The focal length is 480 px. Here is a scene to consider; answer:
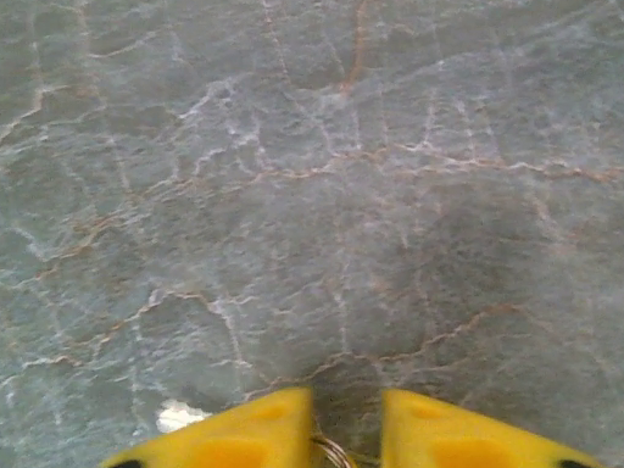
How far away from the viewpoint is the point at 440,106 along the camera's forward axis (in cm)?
9.4

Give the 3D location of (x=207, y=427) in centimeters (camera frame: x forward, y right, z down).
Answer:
(7.6, -1.6, 3.0)

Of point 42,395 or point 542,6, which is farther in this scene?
point 42,395

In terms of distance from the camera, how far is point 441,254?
0.092 meters

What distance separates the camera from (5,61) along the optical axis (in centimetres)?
12.5

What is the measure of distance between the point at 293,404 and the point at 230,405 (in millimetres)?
24

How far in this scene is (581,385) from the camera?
0.273 ft

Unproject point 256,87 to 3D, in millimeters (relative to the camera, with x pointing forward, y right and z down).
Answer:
(106, -12, -32)

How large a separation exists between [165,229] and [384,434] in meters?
0.064

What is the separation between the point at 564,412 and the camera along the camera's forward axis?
0.084m

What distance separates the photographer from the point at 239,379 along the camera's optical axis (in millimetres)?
102

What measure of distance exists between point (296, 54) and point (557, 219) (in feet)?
0.209

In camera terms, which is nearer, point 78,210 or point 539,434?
point 539,434

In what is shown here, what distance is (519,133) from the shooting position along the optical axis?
8.9cm

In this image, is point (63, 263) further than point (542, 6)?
Yes

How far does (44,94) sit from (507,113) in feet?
0.358

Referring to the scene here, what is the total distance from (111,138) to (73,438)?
6.9 centimetres

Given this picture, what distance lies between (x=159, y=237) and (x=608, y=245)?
0.304 feet

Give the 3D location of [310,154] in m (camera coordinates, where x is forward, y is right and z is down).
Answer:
(0.101, 0.000, -0.017)

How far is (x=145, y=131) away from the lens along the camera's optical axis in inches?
4.43

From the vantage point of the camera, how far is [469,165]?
0.301 feet
